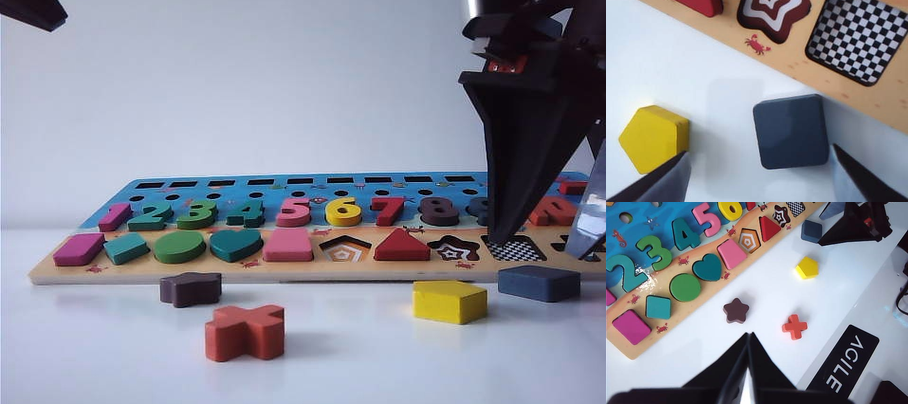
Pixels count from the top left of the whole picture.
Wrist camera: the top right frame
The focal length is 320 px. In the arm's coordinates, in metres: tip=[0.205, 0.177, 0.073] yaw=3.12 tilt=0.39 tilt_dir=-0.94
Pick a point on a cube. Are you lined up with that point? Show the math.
Cube: pixel (792, 131)
Where the gripper would land: (766, 149)
Error right in the image ≈ 0.012 m
Error up in the image ≈ 0.011 m
Image right, in the arm's axes = (cos(yaw), sin(yaw)) = (cos(3.12), sin(3.12)) = (-1.000, 0.022)
Image up, in the arm's axes = (-sin(yaw), cos(yaw)) = (-0.022, -1.000)
Move = error right × image right + error up × image up = 0.012 × (-1.000, 0.022) + 0.011 × (-0.022, -1.000) = (-0.012, -0.011) m
Target = tip + move = (0.205, 0.177) + (-0.012, -0.011) = (0.193, 0.166) m
Distance to move = √((-0.012)² + (-0.011)²) = 0.016 m
Lined up (within 0.02 m)? 0.016 < 0.02, so yes
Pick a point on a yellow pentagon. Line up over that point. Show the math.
Yellow pentagon: pixel (654, 138)
Where the gripper would land: (766, 149)
Error right in the image ≈ -0.060 m
Error up in the image ≈ -0.002 m
Image right, in the arm's axes = (cos(yaw), sin(yaw)) = (cos(3.12), sin(3.12)) = (-1.000, 0.022)
Image up, in the arm's axes = (-sin(yaw), cos(yaw)) = (-0.022, -1.000)
Move = error right × image right + error up × image up = -0.060 × (-1.000, 0.022) + (-0.002) × (-0.022, -1.000) = (0.060, 0.001) m
Target = tip + move = (0.205, 0.177) + (0.060, 0.001) = (0.265, 0.178) m
Distance to move = √(0.060² + 0.001²) = 0.060 m
Already lined up (within 0.02 m)? 0.060 ≥ 0.02, so no
